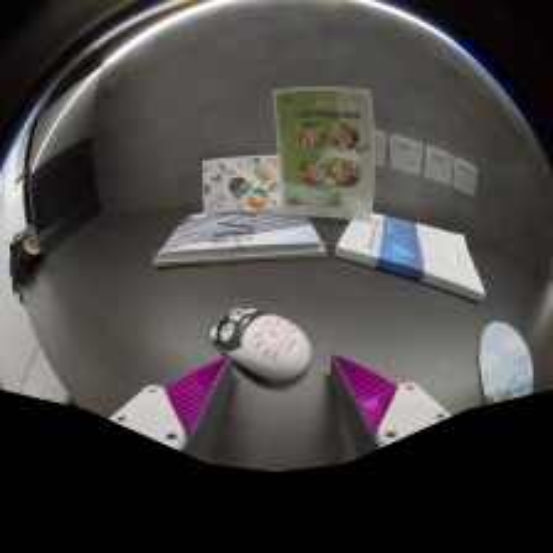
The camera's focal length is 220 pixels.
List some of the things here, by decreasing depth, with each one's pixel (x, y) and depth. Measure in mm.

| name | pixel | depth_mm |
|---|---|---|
| white blue book | [243, 235] | 406 |
| white wall socket | [381, 139] | 400 |
| white wall socket | [406, 154] | 400 |
| white wall socket | [438, 166] | 383 |
| green menu sign | [324, 137] | 381 |
| white blue book | [428, 255] | 328 |
| white computer mouse | [270, 346] | 178 |

